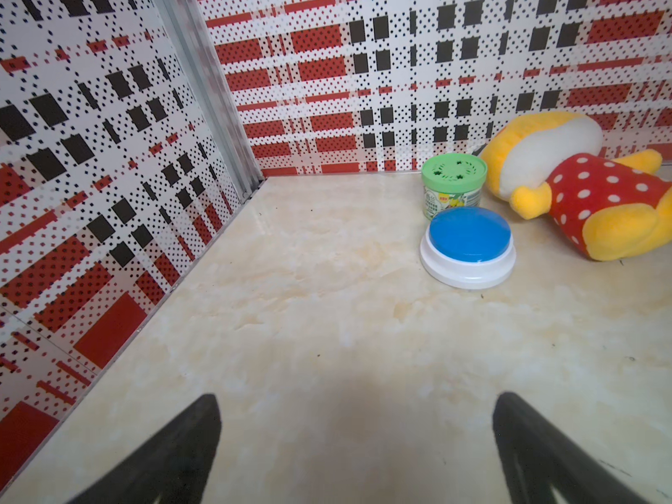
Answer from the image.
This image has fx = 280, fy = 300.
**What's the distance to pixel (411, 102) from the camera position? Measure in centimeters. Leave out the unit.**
41.0

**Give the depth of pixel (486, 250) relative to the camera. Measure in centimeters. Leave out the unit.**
23.8

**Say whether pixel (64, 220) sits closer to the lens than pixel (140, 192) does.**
Yes

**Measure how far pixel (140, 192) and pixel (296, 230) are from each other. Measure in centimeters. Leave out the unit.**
18.6

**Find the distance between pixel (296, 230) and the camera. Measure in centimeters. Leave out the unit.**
37.2

